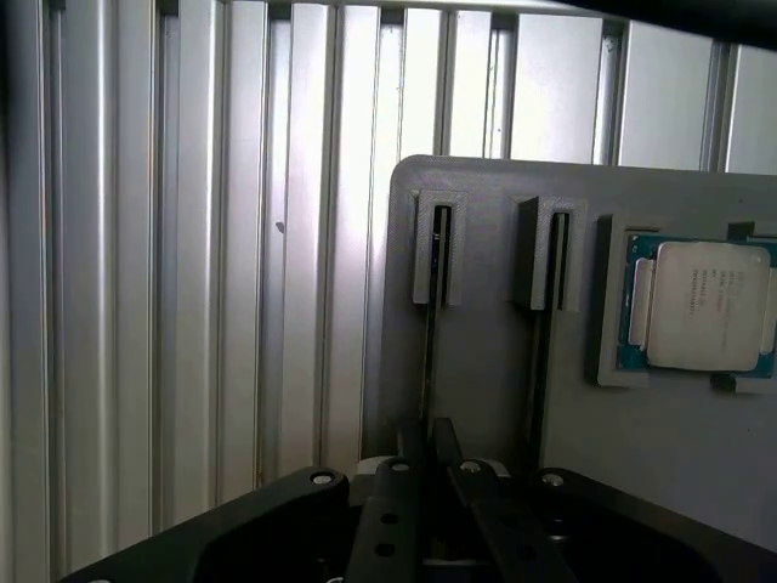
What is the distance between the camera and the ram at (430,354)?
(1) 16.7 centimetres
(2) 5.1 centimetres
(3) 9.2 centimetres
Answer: 1
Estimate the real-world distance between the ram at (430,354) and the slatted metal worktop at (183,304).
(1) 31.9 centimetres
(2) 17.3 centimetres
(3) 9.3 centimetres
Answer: 3
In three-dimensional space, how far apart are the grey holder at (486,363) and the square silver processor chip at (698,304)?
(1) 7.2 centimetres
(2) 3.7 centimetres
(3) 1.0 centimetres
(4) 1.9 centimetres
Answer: 1
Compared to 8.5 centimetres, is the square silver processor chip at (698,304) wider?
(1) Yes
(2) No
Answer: 2
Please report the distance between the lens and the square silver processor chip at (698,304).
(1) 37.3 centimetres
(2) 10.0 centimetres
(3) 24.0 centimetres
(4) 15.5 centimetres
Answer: 4
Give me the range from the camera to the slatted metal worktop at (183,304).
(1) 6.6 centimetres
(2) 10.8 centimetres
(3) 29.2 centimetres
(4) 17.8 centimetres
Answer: 4
